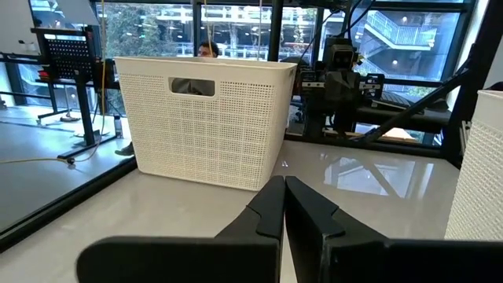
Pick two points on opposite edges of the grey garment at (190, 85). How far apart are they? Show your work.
Real size ≈ 7.6 cm
Edge pixels: (170, 84), (214, 88)
Size in the image = √((214 - 170)² + (88 - 84)²) = 44 px
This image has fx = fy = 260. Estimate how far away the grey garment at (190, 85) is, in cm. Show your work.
Distance from the camera = focal length · real size / size in the image = 260 · 7.6 / 44 = 44.9 cm
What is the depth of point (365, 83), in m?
0.57
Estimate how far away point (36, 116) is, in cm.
356.7
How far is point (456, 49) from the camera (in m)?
2.92
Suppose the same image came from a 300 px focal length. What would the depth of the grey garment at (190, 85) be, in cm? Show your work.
Distance from the camera = focal length · real size / size in the image = 300 · 7.6 / 44 = 51.8 cm
